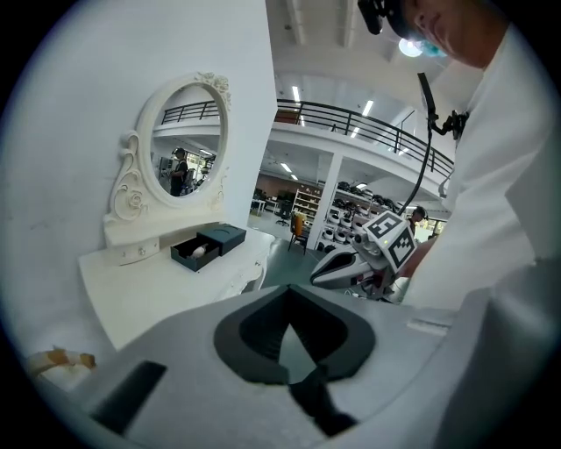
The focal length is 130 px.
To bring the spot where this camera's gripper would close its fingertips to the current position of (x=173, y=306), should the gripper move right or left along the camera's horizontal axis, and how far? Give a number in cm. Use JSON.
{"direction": "left", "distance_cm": 29.9}

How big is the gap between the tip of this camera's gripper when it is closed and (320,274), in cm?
13.5

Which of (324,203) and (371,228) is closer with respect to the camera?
(371,228)

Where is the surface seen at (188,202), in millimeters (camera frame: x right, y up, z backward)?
(-510, 120, -621)

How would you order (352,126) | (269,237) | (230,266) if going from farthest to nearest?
(352,126)
(269,237)
(230,266)

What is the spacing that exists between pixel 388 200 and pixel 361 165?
3.771 feet

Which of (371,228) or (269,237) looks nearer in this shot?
(371,228)

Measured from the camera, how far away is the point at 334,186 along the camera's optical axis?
298.7 centimetres

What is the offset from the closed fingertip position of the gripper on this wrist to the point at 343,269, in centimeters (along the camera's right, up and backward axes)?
(9.5, -2.5, -10.1)

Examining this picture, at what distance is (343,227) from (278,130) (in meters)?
3.04

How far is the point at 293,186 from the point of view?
493.2cm

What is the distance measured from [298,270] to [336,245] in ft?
5.57

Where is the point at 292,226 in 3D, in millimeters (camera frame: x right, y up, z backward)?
(199, -50, -2840)

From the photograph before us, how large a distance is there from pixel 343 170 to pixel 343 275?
436.8cm

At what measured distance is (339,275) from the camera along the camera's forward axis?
0.675 ft

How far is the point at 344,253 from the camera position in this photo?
9.47 inches

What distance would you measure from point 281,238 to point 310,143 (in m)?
2.54

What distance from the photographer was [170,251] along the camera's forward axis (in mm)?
456

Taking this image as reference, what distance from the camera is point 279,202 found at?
484.2 cm

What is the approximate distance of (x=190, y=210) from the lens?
0.66m

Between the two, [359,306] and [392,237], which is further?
[392,237]

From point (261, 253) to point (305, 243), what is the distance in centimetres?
246.9

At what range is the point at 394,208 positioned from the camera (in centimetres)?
275.4

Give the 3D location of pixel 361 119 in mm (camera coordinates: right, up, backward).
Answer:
(2057, 2750, -2648)

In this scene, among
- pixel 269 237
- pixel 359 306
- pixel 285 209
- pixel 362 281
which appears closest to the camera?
pixel 359 306

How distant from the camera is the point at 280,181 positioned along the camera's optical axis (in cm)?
501.2

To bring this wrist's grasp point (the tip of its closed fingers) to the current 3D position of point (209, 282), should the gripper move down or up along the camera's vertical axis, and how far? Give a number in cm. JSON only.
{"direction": "down", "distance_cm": 14.5}
